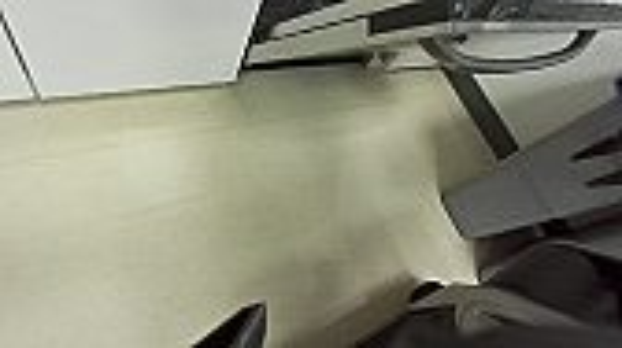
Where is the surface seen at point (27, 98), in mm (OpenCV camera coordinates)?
(-586, -158, 694)

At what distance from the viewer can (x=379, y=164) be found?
1.205m

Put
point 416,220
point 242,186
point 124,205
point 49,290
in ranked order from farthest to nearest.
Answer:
point 416,220, point 242,186, point 124,205, point 49,290

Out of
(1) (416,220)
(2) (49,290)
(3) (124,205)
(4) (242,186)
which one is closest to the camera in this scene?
(2) (49,290)

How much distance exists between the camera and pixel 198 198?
893 millimetres

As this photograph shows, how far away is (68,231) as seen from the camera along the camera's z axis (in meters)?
0.748

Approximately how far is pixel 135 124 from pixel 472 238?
1122 millimetres

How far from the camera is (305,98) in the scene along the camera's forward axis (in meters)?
1.194

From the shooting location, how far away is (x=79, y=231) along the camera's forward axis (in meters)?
0.757

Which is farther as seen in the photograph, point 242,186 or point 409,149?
point 409,149

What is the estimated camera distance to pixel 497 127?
145.7 centimetres

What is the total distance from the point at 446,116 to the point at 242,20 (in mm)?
1064

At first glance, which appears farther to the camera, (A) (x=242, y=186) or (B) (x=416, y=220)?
(B) (x=416, y=220)

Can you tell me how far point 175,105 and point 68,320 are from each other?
0.585m

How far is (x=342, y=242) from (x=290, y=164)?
0.941 ft

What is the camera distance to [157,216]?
2.736ft

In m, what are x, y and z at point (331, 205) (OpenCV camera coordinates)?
(0.064, 0.098, 1.053)

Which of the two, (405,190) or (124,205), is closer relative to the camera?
(124,205)

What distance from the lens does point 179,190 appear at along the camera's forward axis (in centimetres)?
88.0

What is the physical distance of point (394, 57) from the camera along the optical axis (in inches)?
48.80

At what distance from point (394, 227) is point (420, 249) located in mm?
115

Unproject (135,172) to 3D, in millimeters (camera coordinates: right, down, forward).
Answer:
(-446, -5, 852)

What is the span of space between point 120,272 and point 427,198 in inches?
39.00
